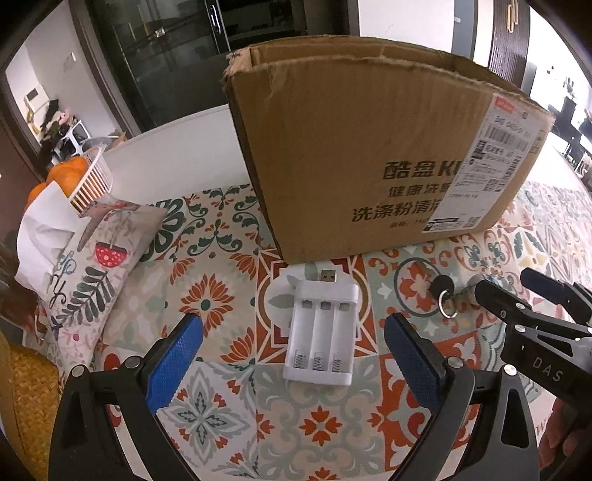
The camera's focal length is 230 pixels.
**Question:** If I'm looking through this camera, how far away is the cardboard box at pixel (370, 148), in cm?
**Answer:** About 9.7 cm

**Question:** Which is closest to the camera between the spot at pixel (223, 430) and the spot at pixel (174, 197)?
**Answer:** The spot at pixel (223, 430)

**Question:** How far away does the white three-slot battery charger at pixel (321, 333) sit from the point where this was shot, in cm?
**Answer:** About 15.5 cm

**Question:** Which lies at the greater depth: the spot at pixel (215, 379) or the spot at pixel (467, 255)?
**Answer:** The spot at pixel (467, 255)

**Question:** How far away does the spot at pixel (272, 190) sit from the point where this was shot, in cm?
**Answer:** About 11.6 cm

**Question:** From this vantage point, how far off is the spot at pixel (318, 239), in cm?
**Answer:** About 16.0 cm

